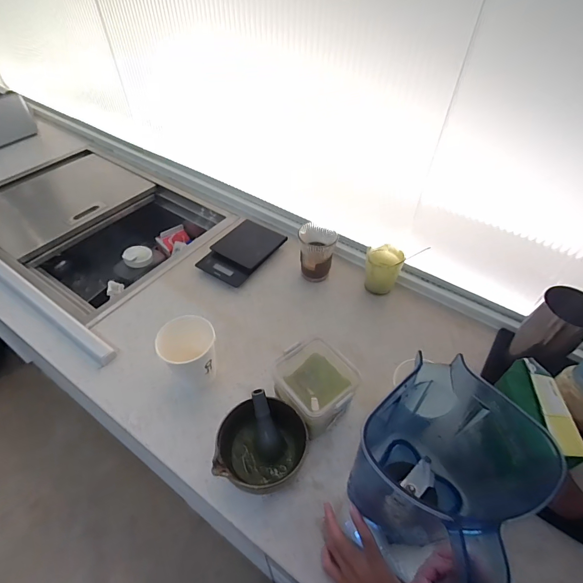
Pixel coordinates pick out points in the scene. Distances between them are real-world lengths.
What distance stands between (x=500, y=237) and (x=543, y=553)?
56.3 cm

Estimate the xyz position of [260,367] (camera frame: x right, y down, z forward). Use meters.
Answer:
(-0.053, 0.132, 0.625)

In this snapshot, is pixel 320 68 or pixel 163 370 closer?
pixel 163 370

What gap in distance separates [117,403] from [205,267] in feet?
1.039

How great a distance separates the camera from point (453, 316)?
713mm

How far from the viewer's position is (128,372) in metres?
0.640

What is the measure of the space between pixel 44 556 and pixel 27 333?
867mm

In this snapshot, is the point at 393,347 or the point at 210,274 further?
the point at 210,274

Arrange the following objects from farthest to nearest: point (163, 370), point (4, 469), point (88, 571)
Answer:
point (4, 469) → point (88, 571) → point (163, 370)

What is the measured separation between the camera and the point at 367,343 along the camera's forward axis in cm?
68.2

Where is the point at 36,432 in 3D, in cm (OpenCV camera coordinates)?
(-100.7, 55.7, 144.4)

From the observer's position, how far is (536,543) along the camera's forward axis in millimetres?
461

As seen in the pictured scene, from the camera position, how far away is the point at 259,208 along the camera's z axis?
92.5 cm

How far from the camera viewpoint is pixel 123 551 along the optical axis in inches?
43.41

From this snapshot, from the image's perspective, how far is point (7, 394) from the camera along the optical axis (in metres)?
1.521

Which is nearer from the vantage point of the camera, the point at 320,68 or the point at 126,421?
the point at 126,421

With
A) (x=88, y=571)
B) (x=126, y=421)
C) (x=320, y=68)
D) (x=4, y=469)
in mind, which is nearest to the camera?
(x=126, y=421)

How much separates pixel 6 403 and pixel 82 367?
1221mm

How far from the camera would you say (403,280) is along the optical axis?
2.536 ft

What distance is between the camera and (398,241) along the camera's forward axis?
0.750 m

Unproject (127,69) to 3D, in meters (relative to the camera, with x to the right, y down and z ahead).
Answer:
(-0.406, -0.552, 0.910)

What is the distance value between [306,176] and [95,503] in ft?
4.007

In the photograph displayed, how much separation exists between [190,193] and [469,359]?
2.647 feet
